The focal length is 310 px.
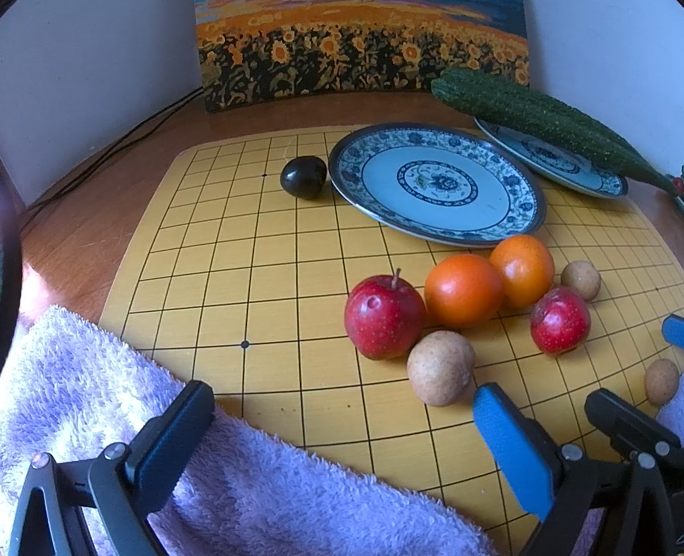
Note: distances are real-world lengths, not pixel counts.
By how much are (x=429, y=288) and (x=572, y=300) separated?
0.064m

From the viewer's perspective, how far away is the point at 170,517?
2.66 inches

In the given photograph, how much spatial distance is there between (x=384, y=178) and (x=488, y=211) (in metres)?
0.071

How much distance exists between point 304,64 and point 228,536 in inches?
17.14

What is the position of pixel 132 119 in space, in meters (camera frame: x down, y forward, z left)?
(-0.232, 0.328, 0.299)

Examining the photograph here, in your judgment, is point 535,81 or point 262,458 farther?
point 535,81

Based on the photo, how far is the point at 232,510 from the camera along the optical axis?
0.077 metres

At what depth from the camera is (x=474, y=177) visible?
203 millimetres

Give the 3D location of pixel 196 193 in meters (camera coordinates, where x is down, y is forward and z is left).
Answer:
(-0.062, 0.203, 0.105)

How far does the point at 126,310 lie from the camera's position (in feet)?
0.455

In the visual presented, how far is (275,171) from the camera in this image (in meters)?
0.215

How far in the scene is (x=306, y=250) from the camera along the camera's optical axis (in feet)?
0.531

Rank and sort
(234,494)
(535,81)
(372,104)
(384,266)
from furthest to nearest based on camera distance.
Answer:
(535,81), (372,104), (384,266), (234,494)

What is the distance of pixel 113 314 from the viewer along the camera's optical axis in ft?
0.449

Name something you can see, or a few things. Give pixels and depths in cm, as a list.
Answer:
- flower-patterned plate (437, 183): 19.6 cm
- grid board (265, 305): 14.0 cm

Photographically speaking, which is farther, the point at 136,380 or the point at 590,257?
the point at 590,257

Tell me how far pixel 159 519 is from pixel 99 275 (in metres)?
0.161

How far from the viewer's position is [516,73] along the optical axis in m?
0.358
